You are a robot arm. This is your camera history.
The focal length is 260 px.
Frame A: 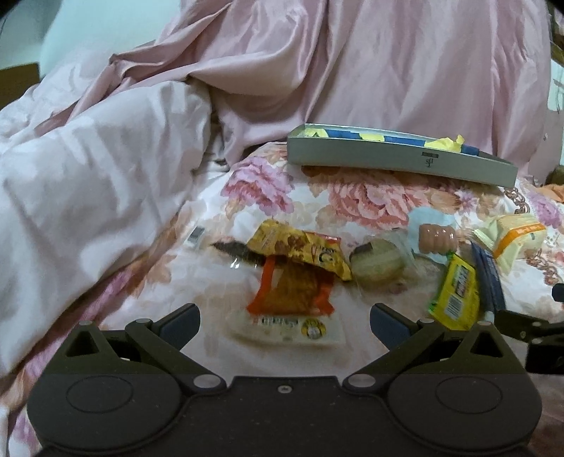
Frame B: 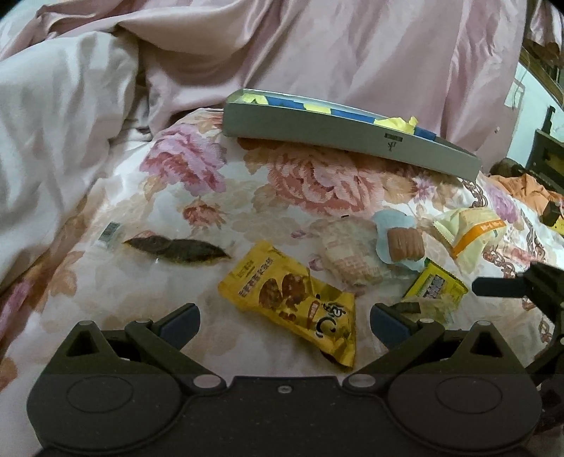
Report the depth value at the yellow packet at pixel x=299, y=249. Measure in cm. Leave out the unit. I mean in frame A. 25
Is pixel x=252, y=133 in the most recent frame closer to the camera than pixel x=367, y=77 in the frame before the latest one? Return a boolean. True
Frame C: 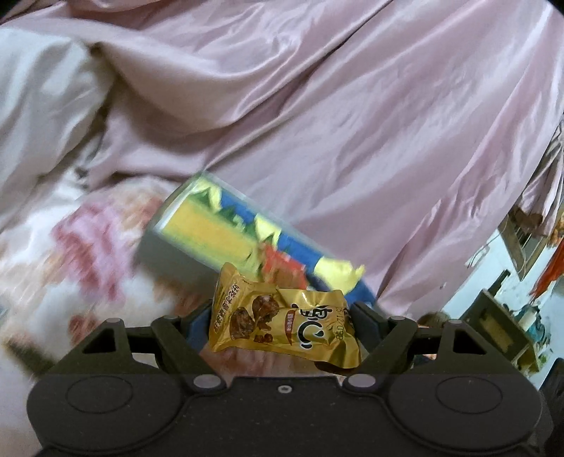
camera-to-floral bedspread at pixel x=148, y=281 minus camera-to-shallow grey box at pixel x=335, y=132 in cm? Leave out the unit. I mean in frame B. -8
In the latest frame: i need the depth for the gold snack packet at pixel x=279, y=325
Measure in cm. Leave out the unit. 13
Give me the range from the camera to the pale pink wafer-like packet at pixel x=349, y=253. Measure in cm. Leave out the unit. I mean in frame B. 22
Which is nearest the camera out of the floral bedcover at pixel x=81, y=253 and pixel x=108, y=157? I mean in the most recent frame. floral bedcover at pixel x=81, y=253
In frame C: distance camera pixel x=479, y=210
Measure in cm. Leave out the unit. 63
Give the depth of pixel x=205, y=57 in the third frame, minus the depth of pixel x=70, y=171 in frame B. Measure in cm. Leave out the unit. 13
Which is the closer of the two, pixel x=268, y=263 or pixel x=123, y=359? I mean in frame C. pixel x=123, y=359
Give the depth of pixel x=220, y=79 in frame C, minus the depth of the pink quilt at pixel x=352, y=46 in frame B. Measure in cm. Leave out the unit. -19
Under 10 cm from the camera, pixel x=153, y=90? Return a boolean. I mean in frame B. False
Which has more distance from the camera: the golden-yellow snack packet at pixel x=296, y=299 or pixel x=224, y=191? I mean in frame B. pixel x=224, y=191
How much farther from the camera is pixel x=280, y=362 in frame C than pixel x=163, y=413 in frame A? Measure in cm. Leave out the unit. 24
